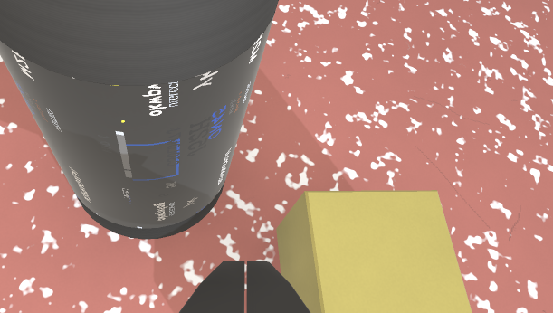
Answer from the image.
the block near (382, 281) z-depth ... 13.5 cm
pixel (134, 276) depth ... 16.1 cm
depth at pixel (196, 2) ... 6.5 cm
